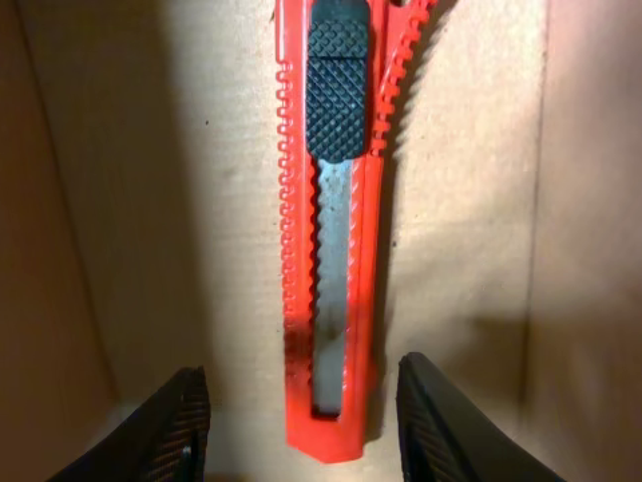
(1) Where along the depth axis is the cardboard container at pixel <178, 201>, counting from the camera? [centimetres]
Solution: 11.9
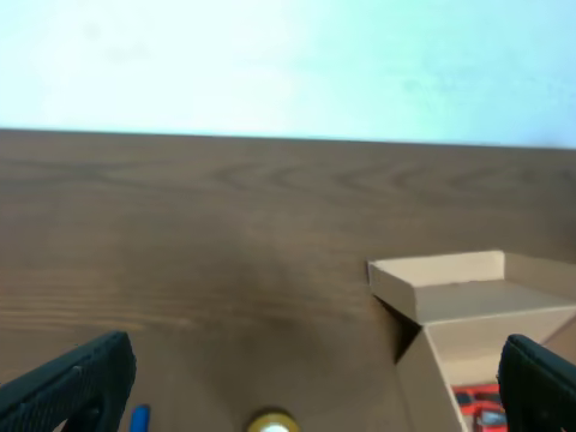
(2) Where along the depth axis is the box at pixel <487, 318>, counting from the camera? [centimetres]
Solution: 36.8
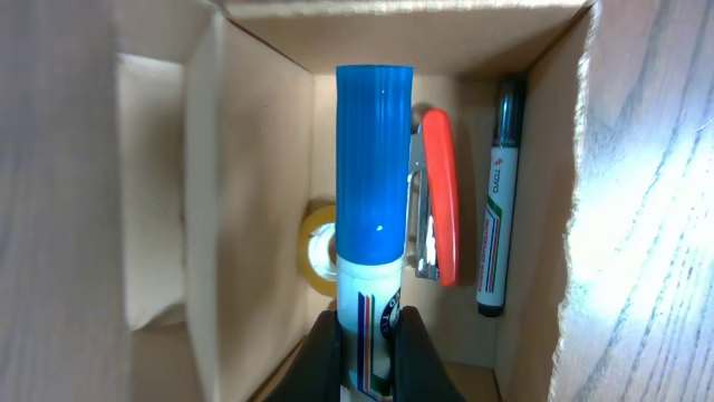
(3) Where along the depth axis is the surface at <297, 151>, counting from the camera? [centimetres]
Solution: 22.5
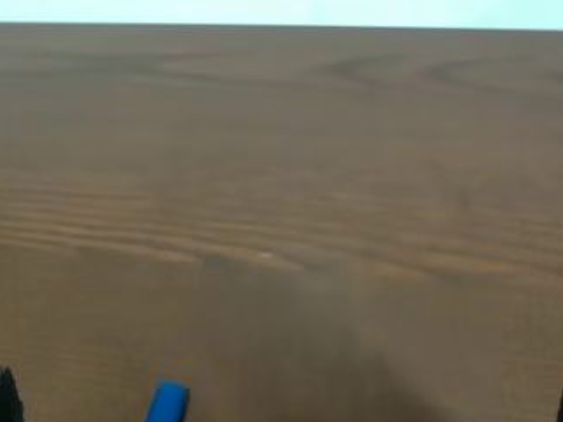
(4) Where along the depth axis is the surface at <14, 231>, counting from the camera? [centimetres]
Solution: 36.3
